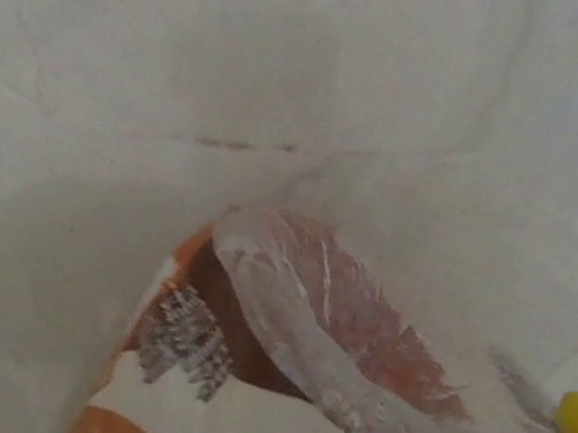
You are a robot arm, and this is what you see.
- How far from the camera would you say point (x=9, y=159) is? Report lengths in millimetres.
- Somewhere near 117 millimetres.
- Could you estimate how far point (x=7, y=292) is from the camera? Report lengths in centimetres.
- 12.2 centimetres from the camera.
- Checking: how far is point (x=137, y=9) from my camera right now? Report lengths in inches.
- Roughly 4.4 inches.
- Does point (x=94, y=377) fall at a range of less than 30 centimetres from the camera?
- yep
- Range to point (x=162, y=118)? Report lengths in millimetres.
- 117 millimetres.
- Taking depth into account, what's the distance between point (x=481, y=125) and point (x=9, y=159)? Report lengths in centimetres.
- Somewhere around 8.5 centimetres.
